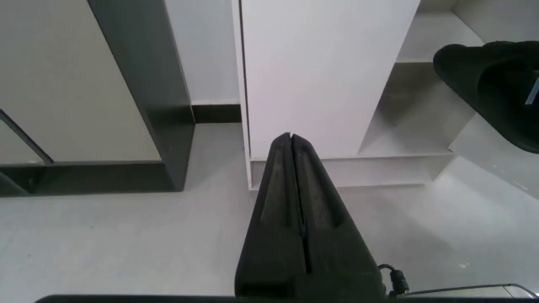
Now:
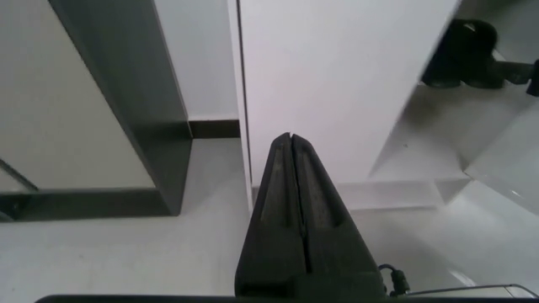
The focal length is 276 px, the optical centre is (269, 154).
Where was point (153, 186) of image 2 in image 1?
[160, 160]
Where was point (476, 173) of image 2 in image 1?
[458, 150]
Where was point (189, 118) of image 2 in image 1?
[192, 102]
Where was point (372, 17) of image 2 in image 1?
out of view
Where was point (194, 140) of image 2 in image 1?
[196, 125]
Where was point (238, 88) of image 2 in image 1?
[239, 62]
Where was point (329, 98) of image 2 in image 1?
[320, 72]
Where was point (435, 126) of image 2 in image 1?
[422, 108]
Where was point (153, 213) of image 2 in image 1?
[159, 189]
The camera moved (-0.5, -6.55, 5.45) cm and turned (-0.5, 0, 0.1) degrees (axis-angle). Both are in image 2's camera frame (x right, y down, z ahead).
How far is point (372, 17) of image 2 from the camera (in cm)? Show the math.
Match in image 1: out of view, so can't triangulate
Depth by eye ≈ 35.6 cm
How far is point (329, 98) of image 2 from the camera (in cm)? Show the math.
Match in image 1: (320, 72)
Lens distortion: small
With the camera's turn undone = (320, 72) rotated by (0.5, 0, -0.1) degrees = (320, 69)
Shift in y = 69 - 98 = -29 px
Pixels from centre = 69 - 154 = -85 px
Depth = (focal length × move down - pixels from centre × move ahead) / shift = (276 × (-6.55) - (-85) × 5.45) / (-29) = (-1807.8 - (-463.25)) / (-29) = -1344.55 / (-29) = 46.4 cm
